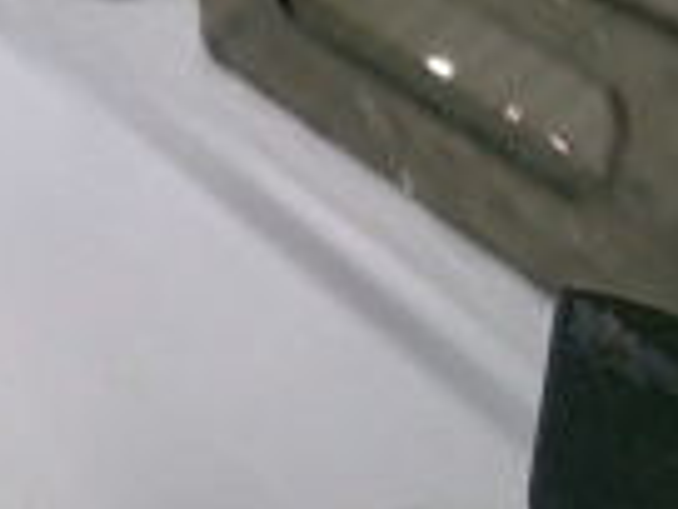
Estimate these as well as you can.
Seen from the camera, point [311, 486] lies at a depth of 0.211m.
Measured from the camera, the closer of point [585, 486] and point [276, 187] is point [585, 486].
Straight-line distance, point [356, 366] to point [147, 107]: 0.091m.
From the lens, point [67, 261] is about 0.242m away.
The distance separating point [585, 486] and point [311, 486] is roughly 0.120m.
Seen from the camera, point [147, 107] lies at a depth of 0.272m.
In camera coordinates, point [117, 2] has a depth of 0.297m.
